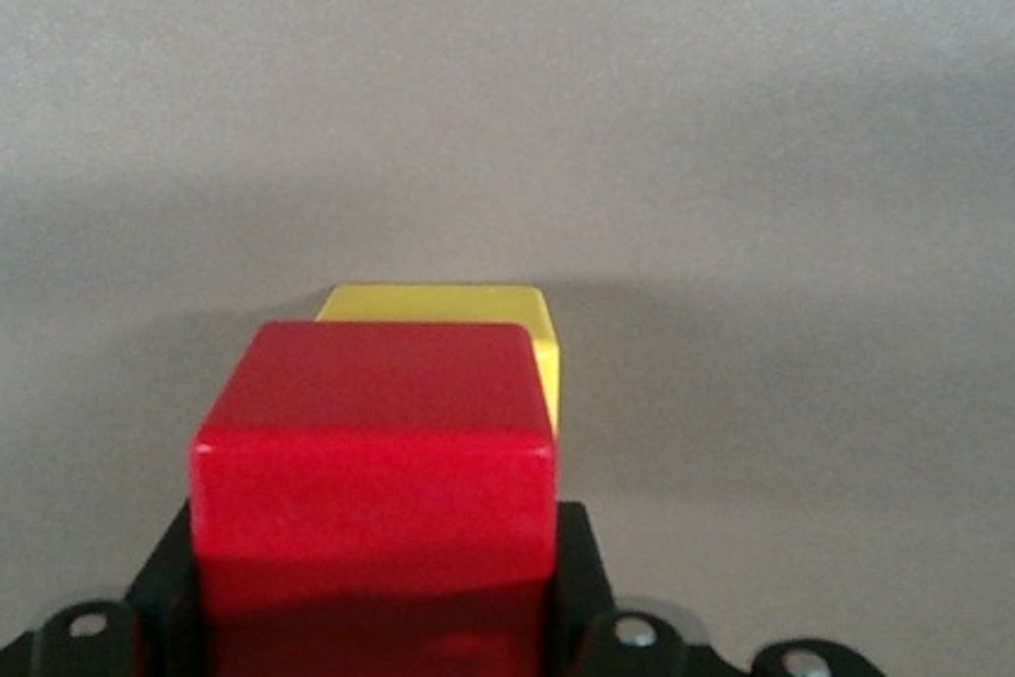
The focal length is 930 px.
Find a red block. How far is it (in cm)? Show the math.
Position in the image: (370, 522)
Opposite edges: (190, 514), (557, 514)
Size in the image = 557 - 190 = 367 px
Real size: about 5.1 cm
Depth = focal length * real size / size in the image = 930 * 5.1 / 367 = 12.9 cm
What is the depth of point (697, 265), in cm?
22.5
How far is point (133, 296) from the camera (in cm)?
23.4
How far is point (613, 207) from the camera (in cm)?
22.4
